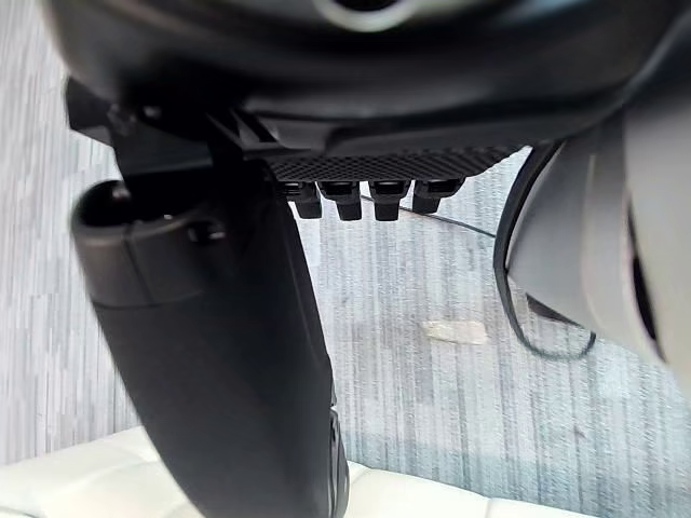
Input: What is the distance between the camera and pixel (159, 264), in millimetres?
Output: Roughly 47 mm.
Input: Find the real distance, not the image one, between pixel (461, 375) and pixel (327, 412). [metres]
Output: Roughly 0.598 m.
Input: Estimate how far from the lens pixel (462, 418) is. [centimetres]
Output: Roughly 60.3 cm.
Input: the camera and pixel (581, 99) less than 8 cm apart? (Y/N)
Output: Y.
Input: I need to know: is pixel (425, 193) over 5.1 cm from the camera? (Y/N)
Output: Y.
